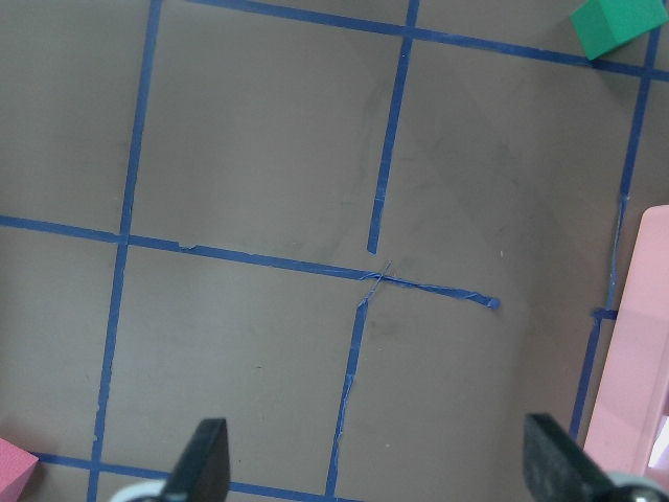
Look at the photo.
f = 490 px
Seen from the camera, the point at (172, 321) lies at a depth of 48.4cm.
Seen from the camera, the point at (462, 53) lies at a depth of 46.4cm.
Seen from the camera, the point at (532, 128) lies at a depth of 46.9cm.
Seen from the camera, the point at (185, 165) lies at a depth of 47.2cm.
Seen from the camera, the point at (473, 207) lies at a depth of 47.6cm.
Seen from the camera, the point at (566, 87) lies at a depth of 46.6cm.
